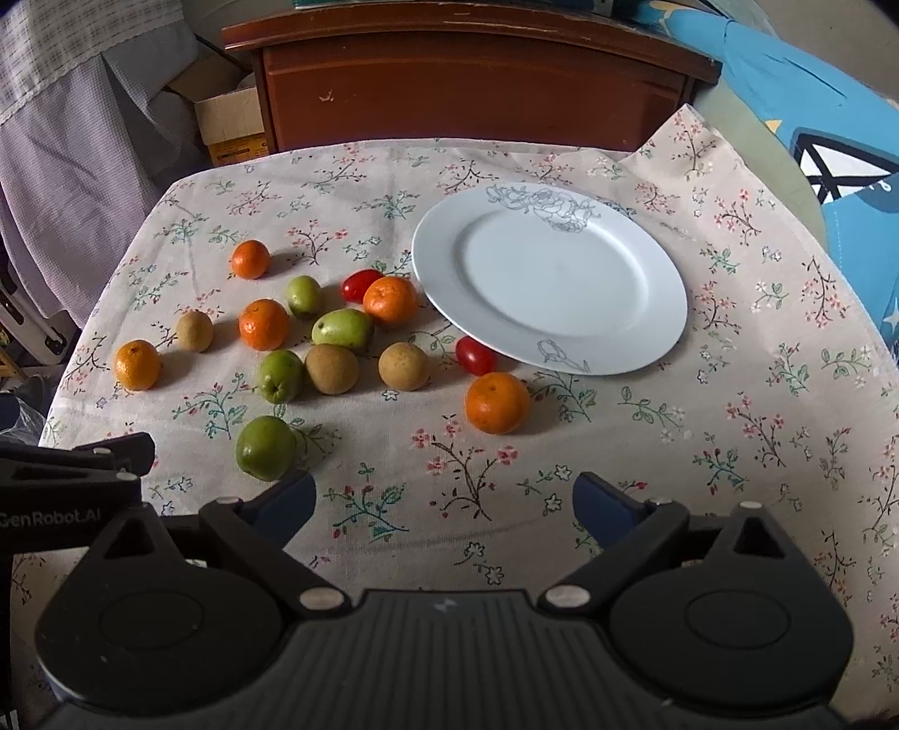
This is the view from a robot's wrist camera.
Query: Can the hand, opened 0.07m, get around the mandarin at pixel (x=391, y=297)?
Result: Yes
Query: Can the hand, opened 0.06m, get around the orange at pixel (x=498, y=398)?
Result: Yes
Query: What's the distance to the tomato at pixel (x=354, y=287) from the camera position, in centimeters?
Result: 26.2cm
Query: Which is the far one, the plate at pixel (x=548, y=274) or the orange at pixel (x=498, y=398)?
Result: The plate
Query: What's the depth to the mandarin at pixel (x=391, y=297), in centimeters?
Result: 24.3cm
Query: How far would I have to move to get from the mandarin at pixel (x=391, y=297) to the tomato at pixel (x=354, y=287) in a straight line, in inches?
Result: 1.4in
